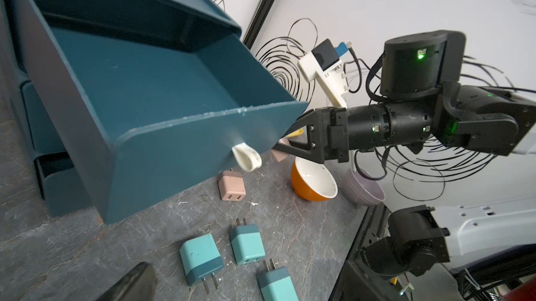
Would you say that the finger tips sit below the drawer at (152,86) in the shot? Yes.
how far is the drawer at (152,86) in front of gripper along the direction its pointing 5.7 inches along the approach axis.
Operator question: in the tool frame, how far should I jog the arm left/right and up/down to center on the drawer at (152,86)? Shift 3.7 inches left and 2.2 inches up.
